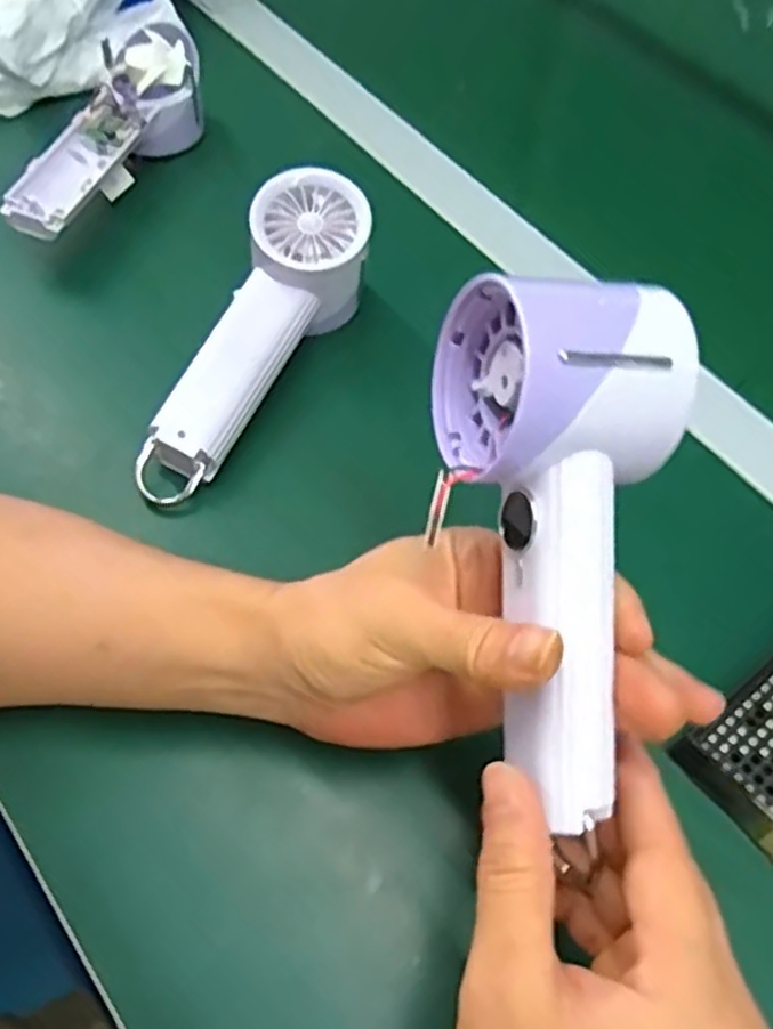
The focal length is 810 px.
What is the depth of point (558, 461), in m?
0.23
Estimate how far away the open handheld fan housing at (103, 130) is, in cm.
51.4
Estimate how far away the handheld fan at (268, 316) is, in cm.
43.6
